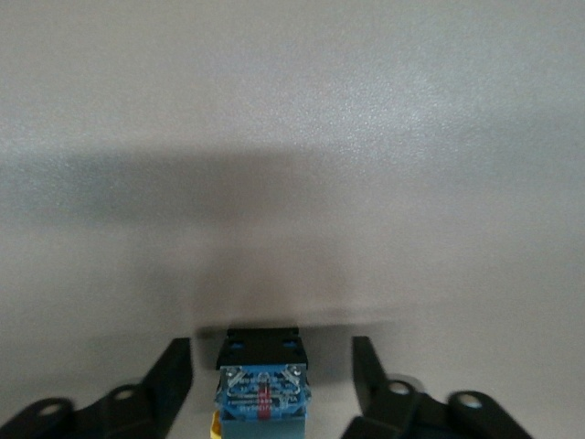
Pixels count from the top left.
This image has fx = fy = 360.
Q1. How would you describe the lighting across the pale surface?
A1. The lighting is dim and uneven, with soft shadows and a faint glossy sheen.

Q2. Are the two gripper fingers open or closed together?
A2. The gripper fingers are open, with a gap between them.

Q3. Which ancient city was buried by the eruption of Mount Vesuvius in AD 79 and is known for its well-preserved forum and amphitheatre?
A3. The city was Pompeii.

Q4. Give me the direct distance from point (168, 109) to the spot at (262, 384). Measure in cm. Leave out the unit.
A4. 11.0

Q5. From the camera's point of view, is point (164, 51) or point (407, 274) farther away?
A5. point (407, 274)

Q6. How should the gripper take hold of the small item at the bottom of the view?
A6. Grip its sides gently.

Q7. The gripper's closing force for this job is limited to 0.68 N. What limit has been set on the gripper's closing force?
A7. The closing force is limited to 0.68 N.

